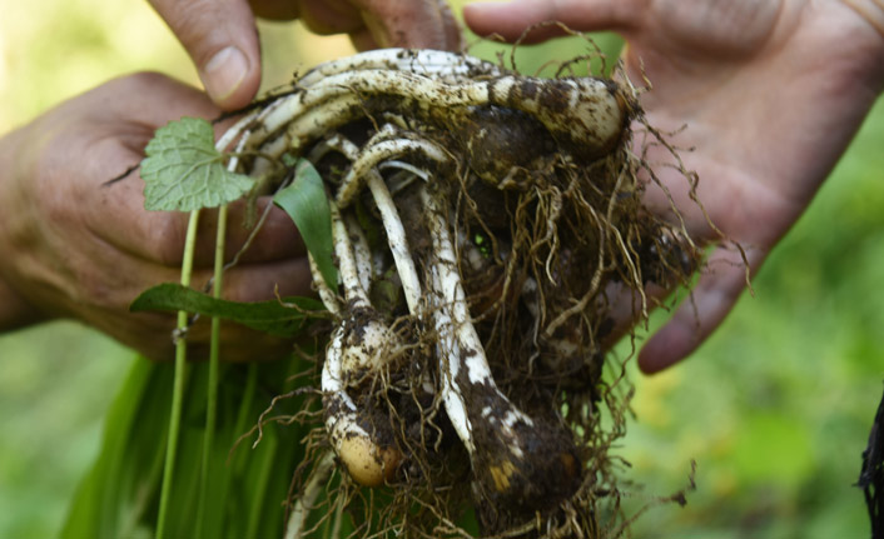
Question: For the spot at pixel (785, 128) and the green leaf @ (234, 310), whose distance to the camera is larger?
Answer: the spot at pixel (785, 128)

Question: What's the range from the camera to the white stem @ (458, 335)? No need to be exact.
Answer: 31 centimeters

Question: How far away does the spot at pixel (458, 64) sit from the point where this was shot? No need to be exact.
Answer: 34 centimeters

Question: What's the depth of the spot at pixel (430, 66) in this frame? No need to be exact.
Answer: 34 centimeters

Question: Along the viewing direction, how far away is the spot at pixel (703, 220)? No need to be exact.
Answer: 40 centimeters

